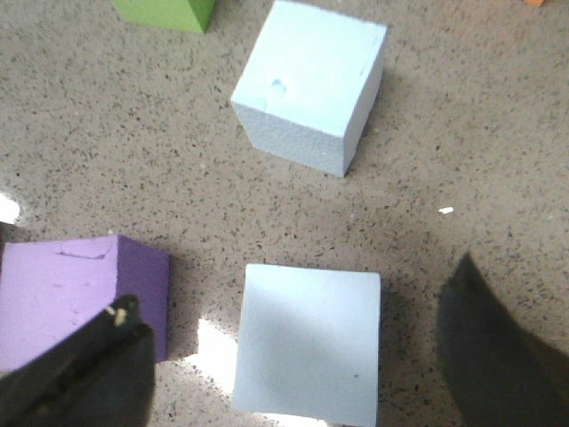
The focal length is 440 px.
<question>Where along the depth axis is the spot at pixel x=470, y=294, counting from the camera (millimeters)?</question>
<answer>102 mm</answer>
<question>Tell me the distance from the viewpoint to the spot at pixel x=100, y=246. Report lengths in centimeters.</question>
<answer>20.3 cm</answer>
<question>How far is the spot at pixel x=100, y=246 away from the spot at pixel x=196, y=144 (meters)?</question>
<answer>0.098 m</answer>
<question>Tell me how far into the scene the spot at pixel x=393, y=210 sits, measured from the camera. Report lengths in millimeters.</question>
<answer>248 mm</answer>
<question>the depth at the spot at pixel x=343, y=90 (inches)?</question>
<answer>8.1 in</answer>
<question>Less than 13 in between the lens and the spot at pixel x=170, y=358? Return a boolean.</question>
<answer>true</answer>
